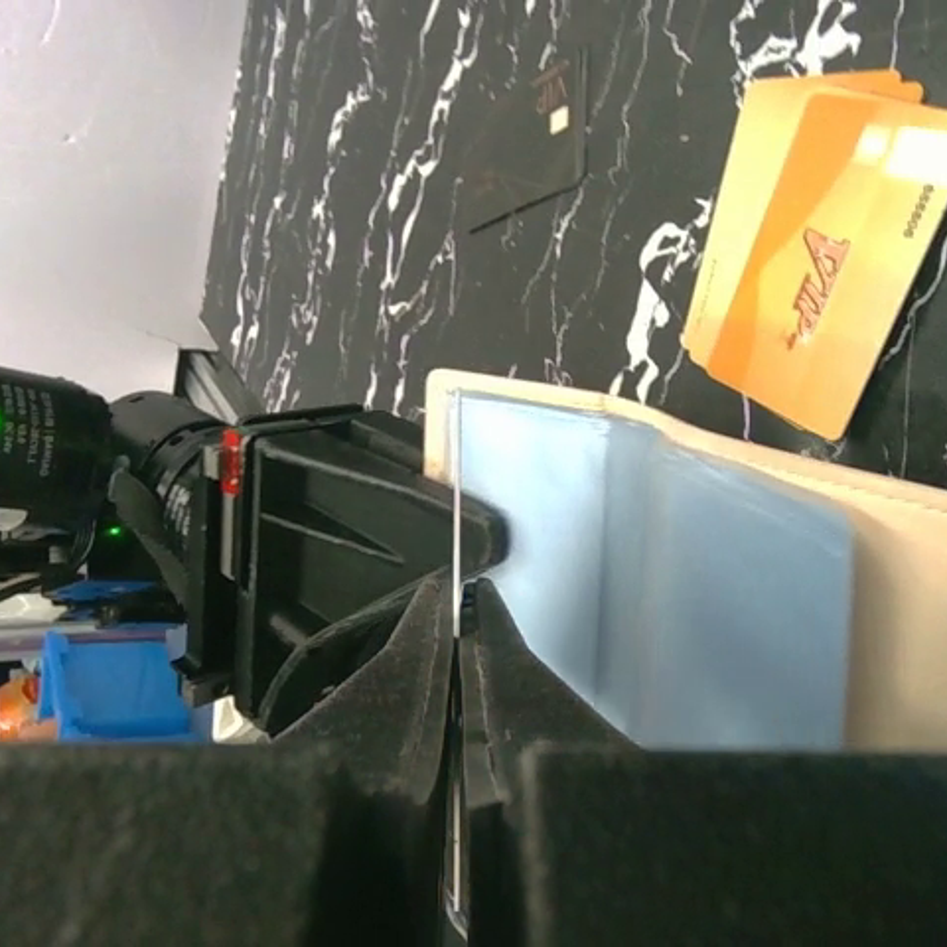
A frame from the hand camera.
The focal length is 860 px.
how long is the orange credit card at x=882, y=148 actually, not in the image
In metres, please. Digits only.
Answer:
0.086
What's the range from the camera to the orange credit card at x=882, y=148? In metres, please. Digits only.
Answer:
0.222
